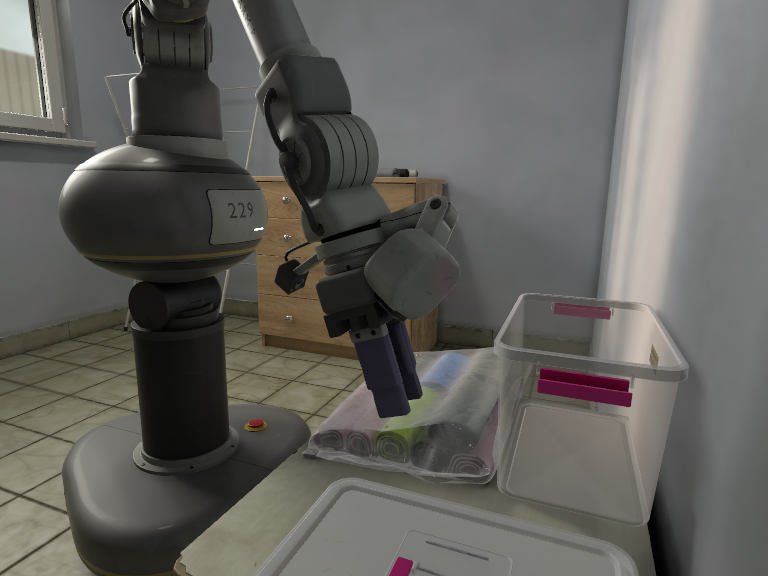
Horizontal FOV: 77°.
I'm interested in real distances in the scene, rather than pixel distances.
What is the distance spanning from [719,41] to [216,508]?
91.3 cm

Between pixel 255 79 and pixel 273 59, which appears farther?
pixel 255 79

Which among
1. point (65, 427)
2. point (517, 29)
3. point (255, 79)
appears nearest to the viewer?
point (65, 427)

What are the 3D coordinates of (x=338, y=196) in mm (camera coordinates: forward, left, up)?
(402, 38, 76)

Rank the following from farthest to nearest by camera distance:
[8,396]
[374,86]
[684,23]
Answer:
1. [374,86]
2. [8,396]
3. [684,23]

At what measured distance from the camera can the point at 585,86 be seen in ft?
6.68

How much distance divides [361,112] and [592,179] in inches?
45.22

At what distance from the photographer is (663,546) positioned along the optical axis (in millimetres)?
513

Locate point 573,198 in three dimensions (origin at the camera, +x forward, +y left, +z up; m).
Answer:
(2.133, -0.840, 0.397)

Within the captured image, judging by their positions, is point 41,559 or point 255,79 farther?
point 255,79

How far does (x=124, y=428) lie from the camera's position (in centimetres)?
103.4

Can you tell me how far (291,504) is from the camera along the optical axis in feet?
1.70

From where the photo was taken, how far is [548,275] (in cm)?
223.2

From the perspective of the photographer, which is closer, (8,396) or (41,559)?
(41,559)

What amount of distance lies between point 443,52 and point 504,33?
27.9 centimetres

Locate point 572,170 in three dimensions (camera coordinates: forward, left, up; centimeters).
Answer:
(211.4, -82.8, 51.6)

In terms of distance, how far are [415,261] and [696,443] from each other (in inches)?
12.21

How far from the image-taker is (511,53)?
211.9cm

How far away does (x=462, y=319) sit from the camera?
2424mm

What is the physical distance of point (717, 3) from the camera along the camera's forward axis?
0.51 m

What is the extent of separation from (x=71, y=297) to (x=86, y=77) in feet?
3.62

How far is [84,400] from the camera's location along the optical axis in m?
1.75

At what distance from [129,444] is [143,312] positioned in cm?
31.4
